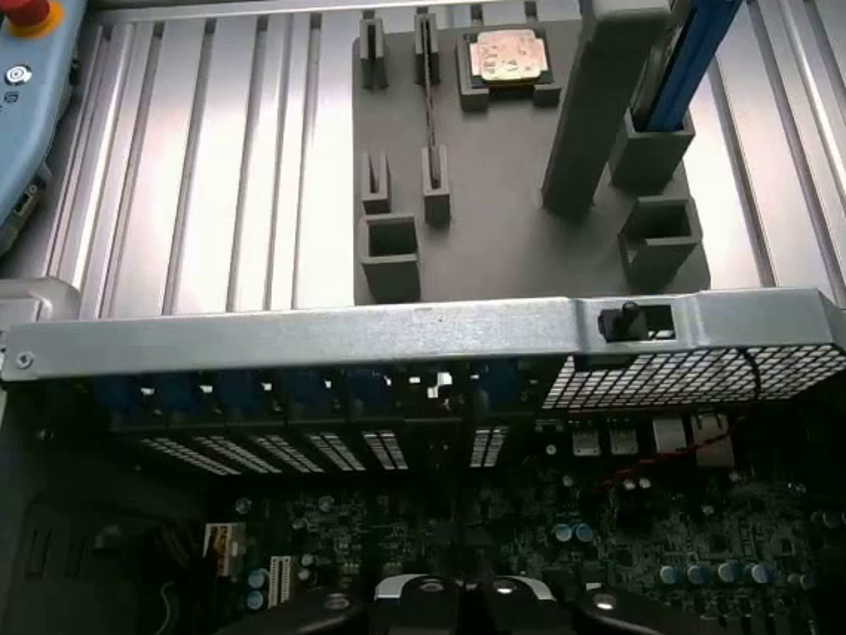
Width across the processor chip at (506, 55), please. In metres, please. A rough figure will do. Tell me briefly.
About 0.05 m, judging by the image.

